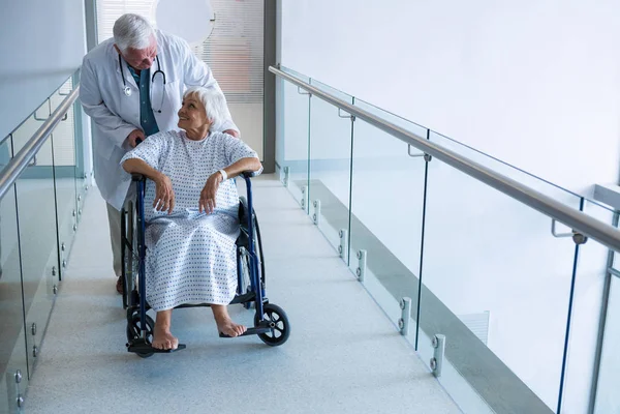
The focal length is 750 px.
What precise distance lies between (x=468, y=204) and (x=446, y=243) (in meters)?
0.28

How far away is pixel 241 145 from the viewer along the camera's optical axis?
3.18 meters

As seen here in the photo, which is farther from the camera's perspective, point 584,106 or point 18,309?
point 584,106

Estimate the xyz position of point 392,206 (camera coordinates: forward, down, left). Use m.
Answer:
(3.56, 0.00, -0.39)

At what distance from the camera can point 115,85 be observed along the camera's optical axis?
3.36 metres

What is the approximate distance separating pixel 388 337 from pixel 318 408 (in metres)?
0.68

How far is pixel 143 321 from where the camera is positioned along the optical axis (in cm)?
289

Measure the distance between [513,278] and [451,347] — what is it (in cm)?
37

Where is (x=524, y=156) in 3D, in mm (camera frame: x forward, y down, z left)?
(6926, -463, -1980)

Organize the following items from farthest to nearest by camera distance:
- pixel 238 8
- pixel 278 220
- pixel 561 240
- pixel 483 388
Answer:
pixel 238 8 → pixel 278 220 → pixel 483 388 → pixel 561 240

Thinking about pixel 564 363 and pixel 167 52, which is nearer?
pixel 564 363

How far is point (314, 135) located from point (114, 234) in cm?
170

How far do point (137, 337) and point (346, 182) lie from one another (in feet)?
5.73

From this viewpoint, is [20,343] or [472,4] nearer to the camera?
[20,343]

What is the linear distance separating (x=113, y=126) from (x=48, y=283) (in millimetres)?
772

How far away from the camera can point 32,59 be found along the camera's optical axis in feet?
15.1

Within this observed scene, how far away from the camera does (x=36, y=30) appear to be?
15.3 feet

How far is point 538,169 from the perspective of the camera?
23.1 ft

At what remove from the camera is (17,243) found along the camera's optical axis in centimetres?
266

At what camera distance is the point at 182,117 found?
3.17 metres

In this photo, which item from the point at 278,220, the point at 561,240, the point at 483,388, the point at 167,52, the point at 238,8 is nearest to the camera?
the point at 561,240

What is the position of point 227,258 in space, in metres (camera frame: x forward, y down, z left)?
(2.96, 0.20, 0.32)

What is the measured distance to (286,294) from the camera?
12.3 ft
